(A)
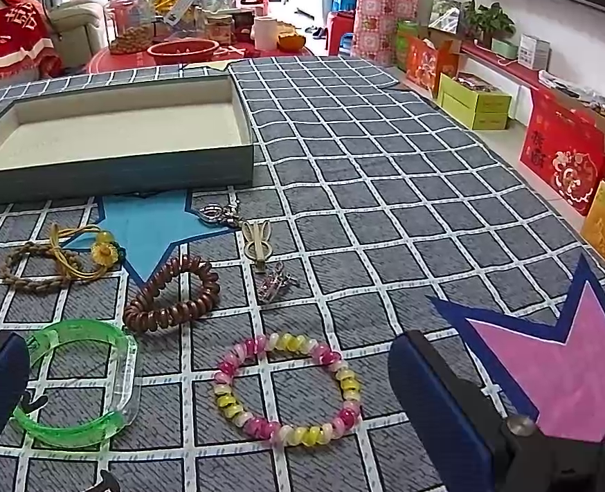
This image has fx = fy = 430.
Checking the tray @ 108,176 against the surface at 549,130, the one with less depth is the tray @ 108,176.
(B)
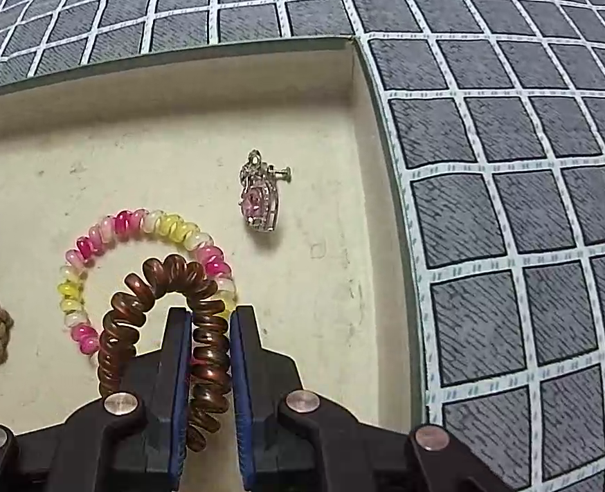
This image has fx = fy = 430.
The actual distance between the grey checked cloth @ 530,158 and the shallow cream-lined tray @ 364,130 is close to 3.3 in.
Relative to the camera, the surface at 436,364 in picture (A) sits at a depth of 3.8 in.
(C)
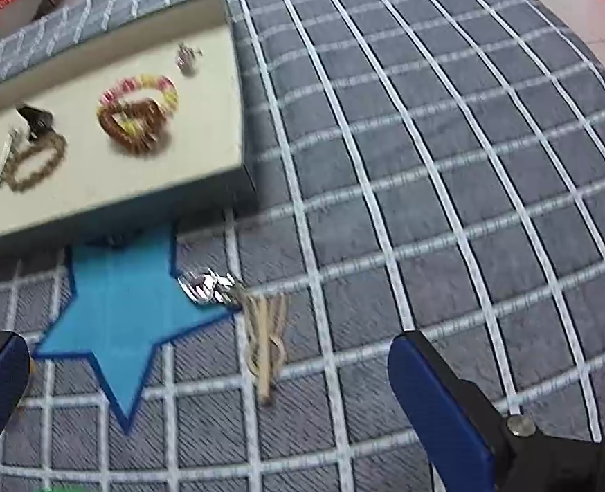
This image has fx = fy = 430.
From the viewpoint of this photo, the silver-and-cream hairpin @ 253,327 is 8.1 in away.
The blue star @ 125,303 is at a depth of 8.8 in.
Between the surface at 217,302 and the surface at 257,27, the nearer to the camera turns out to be the surface at 217,302.
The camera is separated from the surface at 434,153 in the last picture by 9.2 in.
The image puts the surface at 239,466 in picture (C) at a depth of 6.8 in.
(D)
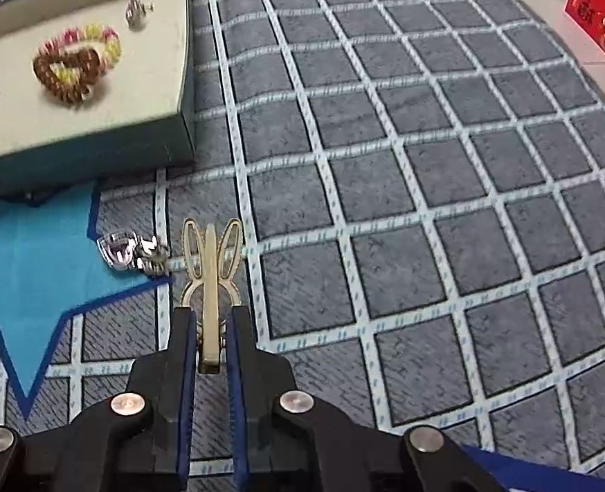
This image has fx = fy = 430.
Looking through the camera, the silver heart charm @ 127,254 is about 6.9 in away.
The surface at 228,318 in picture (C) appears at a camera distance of 8.2 in.
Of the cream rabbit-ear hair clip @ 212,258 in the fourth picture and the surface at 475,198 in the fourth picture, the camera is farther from the surface at 475,198 in the fourth picture.
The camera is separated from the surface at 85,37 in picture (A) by 86.3 in.
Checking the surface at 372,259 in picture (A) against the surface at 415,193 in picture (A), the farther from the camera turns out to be the surface at 415,193 in picture (A).
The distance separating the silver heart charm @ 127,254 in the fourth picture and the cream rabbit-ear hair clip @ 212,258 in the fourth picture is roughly 2.2 in.
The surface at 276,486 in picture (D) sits 2.6 in from the camera.
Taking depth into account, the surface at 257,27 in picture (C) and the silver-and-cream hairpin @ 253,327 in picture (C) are 10.0 in apart.
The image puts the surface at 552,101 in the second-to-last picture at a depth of 9.2 in.
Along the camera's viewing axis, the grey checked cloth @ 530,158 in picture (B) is 6.8 in out.
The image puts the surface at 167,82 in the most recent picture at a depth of 9.1 in.
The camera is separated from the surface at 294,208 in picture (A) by 12.8 in.
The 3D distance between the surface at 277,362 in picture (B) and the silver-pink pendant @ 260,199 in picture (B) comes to 2.9 in.
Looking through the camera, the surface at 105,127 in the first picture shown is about 16.9 in away.
